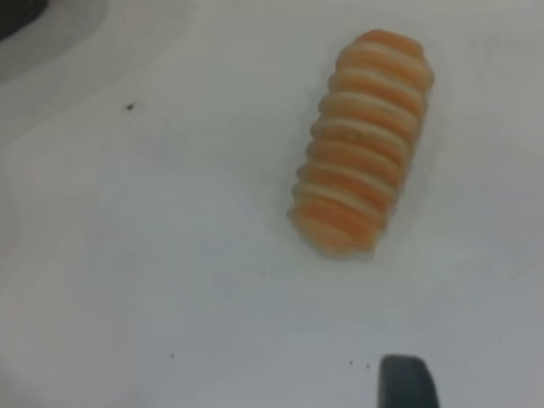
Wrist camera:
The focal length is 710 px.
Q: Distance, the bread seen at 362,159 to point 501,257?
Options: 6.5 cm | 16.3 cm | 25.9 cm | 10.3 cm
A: 10.3 cm
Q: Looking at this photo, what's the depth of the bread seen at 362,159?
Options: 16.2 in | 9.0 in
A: 16.2 in
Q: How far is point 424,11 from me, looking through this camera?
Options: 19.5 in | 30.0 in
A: 19.5 in
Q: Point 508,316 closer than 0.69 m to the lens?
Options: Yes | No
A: Yes
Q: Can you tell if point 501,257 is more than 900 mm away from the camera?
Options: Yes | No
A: No
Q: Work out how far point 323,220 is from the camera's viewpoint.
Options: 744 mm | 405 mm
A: 405 mm
